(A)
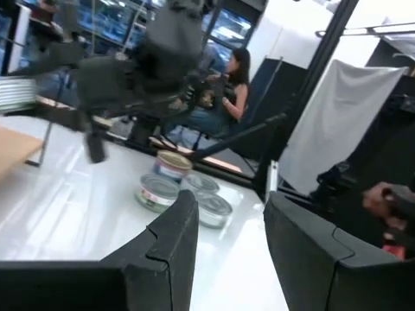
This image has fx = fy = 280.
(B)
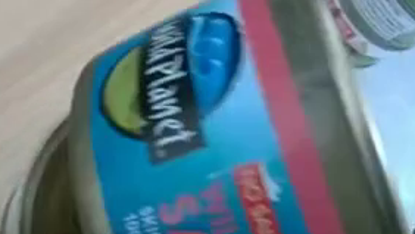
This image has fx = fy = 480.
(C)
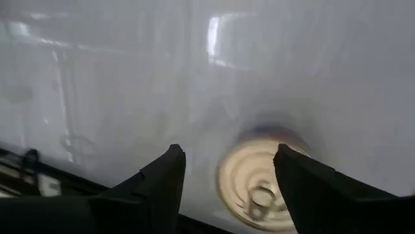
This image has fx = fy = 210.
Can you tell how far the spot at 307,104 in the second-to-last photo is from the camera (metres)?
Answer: Looking through the camera, the spot at 307,104 in the second-to-last photo is about 0.067 m away.
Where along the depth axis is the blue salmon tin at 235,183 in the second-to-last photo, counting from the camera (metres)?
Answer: From where the picture was taken, the blue salmon tin at 235,183 in the second-to-last photo is about 0.068 m away.
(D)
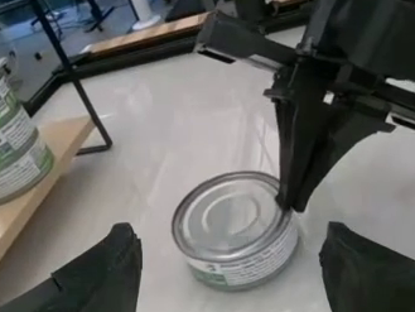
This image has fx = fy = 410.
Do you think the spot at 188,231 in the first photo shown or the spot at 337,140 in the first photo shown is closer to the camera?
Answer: The nearer to the camera, of the spot at 188,231 in the first photo shown and the spot at 337,140 in the first photo shown, is the spot at 188,231 in the first photo shown.
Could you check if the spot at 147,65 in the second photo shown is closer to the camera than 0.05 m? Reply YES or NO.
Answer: NO
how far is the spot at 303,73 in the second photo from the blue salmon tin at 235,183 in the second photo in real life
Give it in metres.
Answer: The straight-line distance between the blue salmon tin at 235,183 in the second photo and the spot at 303,73 in the second photo is 0.019 m.
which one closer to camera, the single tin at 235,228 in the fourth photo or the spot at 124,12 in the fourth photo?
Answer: Of the single tin at 235,228 in the fourth photo and the spot at 124,12 in the fourth photo, the camera is closer to the single tin at 235,228 in the fourth photo.
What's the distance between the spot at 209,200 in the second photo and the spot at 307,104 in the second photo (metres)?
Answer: The 3D distance between the spot at 209,200 in the second photo and the spot at 307,104 in the second photo comes to 0.020 m.
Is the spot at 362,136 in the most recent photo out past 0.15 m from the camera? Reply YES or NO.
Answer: YES
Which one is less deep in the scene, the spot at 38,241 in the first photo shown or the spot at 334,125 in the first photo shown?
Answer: Between the spot at 38,241 in the first photo shown and the spot at 334,125 in the first photo shown, the lens is nearest to the spot at 38,241 in the first photo shown.
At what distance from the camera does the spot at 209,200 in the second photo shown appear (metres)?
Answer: The z-distance from the camera to the spot at 209,200 in the second photo shown is 0.068 m.
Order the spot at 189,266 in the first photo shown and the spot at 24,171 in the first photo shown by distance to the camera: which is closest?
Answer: Between the spot at 189,266 in the first photo shown and the spot at 24,171 in the first photo shown, the lens is nearest to the spot at 189,266 in the first photo shown.
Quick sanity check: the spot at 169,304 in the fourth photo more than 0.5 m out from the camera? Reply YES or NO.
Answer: NO
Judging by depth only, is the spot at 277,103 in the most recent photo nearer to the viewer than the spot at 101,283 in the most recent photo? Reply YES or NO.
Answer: NO
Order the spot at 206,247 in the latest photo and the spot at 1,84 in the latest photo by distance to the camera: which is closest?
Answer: Between the spot at 206,247 in the latest photo and the spot at 1,84 in the latest photo, the one closer to the camera is the spot at 206,247 in the latest photo.
